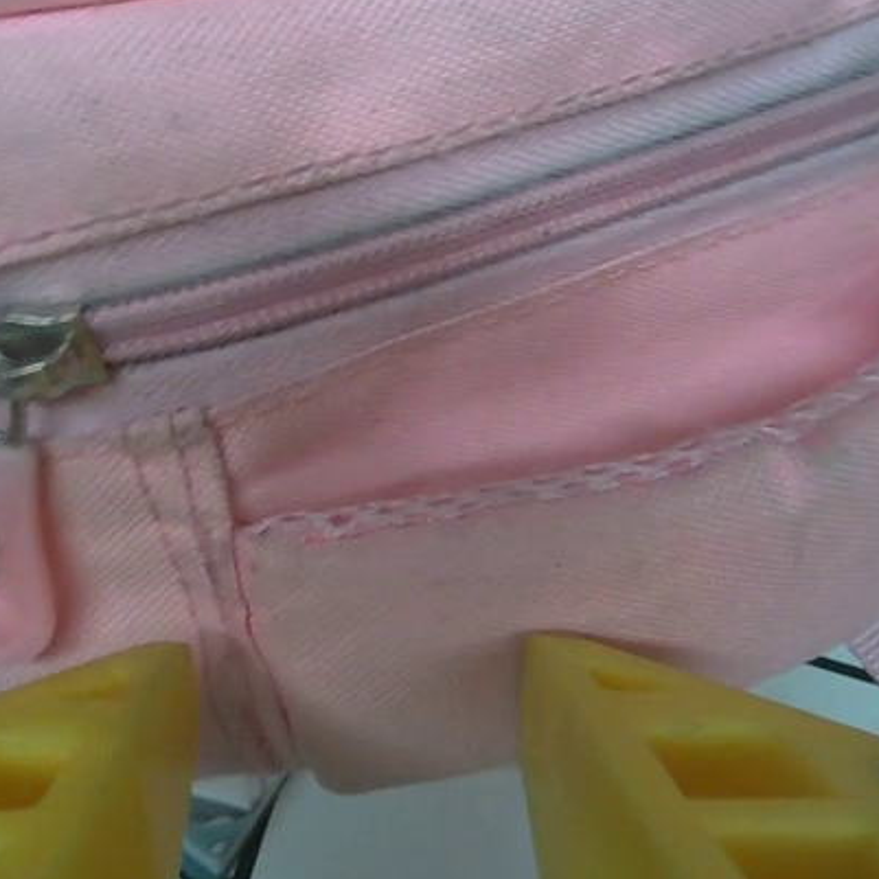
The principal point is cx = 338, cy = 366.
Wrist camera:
Operator: Assuming camera axes x right, y down, z forward, what's the position vector of the metal slider with respect to the gripper fingertips, in millimeters?
Robot: -34, -34, -7
